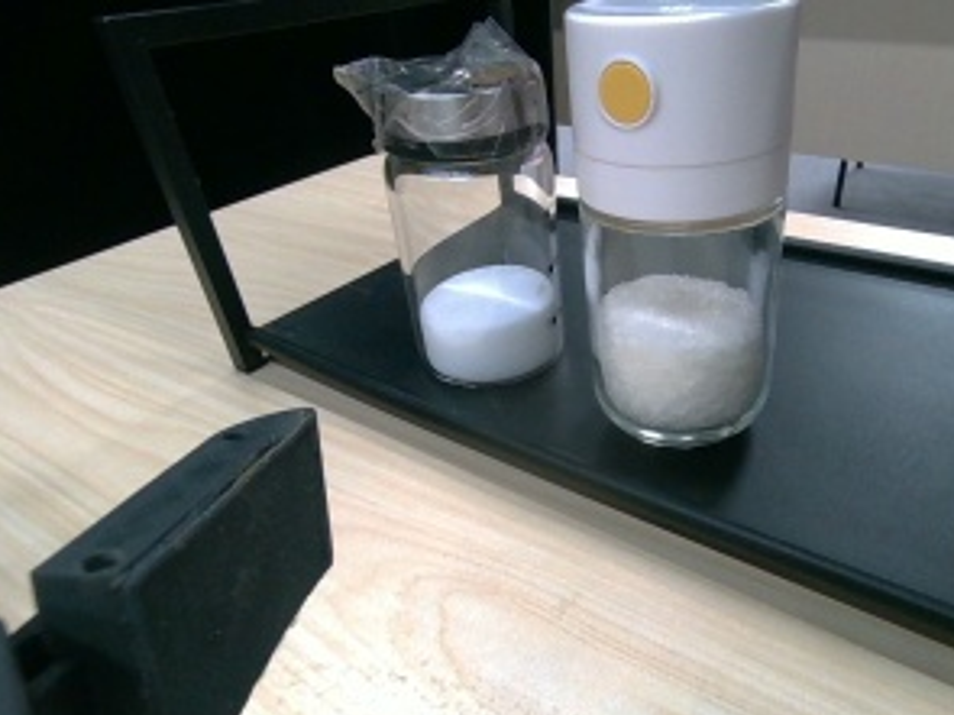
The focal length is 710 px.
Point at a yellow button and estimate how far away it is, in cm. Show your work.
Pixel: (622, 82)
Edge pixels: (625, 63), (625, 124)
Size in the image = 124 - 63 = 61 px
Actual size ≈ 1.4 cm
Distance = focal length * actual size / size in the image = 710 * 1.4 / 61 = 16.3 cm
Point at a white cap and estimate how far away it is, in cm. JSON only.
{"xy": [680, 66], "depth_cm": 16.0}
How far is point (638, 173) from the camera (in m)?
0.176
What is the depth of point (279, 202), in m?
0.495
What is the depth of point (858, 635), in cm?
18.3
